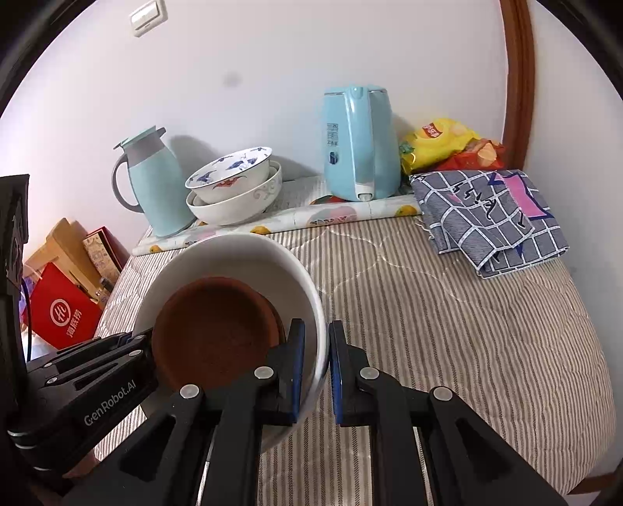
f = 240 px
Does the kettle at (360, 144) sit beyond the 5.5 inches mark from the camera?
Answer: yes
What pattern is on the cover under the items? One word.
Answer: Striped
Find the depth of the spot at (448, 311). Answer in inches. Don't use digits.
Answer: ten inches
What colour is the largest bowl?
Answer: The largest bowl is white.
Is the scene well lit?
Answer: Yes, the scene is brightly and fairly evenly lit.
